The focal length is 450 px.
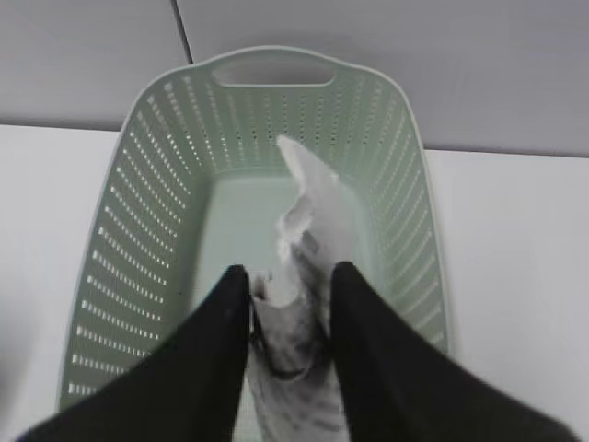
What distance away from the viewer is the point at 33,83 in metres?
0.310

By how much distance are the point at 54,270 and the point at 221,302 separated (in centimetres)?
22.4

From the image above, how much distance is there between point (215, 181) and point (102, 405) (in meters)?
0.247

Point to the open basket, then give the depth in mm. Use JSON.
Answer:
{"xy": [147, 165], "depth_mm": 244}

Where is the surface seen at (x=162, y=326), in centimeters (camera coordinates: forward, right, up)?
(25.0, -7.4, -6.7)

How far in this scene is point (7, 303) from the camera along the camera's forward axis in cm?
26.8

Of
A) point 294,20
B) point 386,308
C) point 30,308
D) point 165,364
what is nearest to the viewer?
point 165,364

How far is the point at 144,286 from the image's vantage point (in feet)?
0.787

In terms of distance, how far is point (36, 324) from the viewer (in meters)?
0.262

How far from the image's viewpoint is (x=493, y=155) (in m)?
0.311

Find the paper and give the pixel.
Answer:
(309,230)

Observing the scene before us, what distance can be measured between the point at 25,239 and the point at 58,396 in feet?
0.496

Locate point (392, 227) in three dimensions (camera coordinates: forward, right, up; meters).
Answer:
(0.265, 0.056, -0.014)

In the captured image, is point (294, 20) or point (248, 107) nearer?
point (294, 20)

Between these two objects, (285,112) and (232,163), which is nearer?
(285,112)

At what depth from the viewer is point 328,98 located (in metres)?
0.261

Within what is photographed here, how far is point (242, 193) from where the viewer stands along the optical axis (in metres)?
0.304

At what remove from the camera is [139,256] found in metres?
0.236

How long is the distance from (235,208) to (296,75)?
0.309 feet
